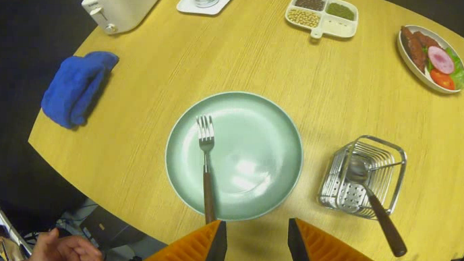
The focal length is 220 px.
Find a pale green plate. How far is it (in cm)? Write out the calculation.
Pixel: (255, 114)
Edge pixels: (165, 156), (303, 156)
Apparent size = 303 − 165 = 138 px
Real size ≈ 20.5 cm
Distance = focal length × real size ÷ apparent size = 220 × 20.5 ÷ 138 = 32.7 cm
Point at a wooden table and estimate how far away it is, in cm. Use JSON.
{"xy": [262, 61], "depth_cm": 38.7}
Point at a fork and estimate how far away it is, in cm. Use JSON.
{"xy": [206, 168], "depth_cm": 31.7}
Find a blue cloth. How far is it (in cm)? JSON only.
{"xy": [78, 85], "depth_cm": 30.5}
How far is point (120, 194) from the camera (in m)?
0.324
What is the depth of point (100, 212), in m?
0.663
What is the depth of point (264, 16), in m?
0.425
